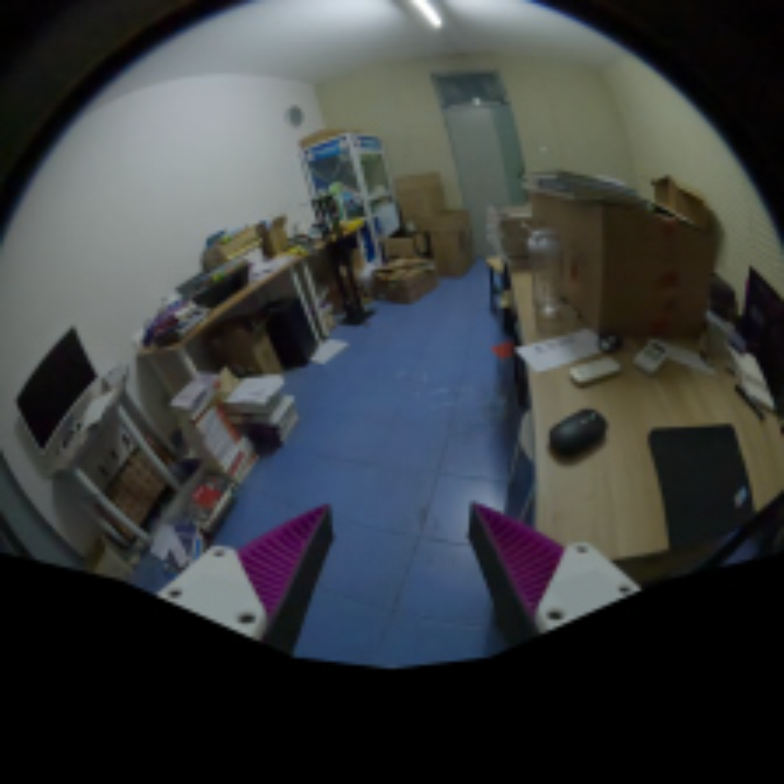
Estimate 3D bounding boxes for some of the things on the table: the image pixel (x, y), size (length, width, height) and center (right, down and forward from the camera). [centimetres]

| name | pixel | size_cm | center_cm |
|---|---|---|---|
| black computer mouse | [579, 432] | [10.2, 4.8, 3.2] | [26.7, 6.1, 37.9] |

